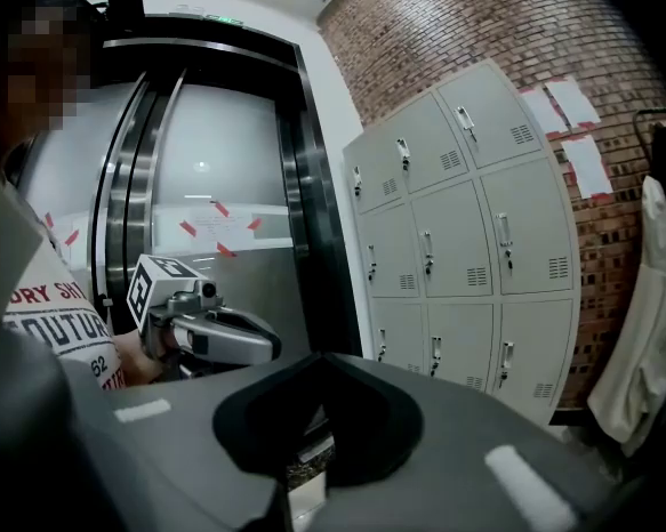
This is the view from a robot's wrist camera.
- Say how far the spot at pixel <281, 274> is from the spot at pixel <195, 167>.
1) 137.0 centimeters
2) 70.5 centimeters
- 2) 70.5 centimeters
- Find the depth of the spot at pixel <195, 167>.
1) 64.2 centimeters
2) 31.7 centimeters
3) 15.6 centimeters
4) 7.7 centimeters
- 1) 64.2 centimeters
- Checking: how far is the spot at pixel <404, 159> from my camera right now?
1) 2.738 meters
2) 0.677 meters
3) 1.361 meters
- 2) 0.677 meters
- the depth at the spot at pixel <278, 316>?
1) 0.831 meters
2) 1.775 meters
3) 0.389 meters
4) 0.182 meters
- 1) 0.831 meters
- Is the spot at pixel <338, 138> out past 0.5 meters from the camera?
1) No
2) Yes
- 2) Yes
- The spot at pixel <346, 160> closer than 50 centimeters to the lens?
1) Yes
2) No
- 2) No
